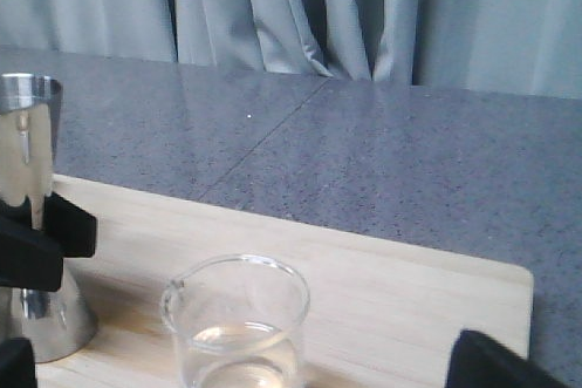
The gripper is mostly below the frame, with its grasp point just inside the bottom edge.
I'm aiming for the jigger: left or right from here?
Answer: left
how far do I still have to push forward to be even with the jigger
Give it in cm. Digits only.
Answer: 10.2
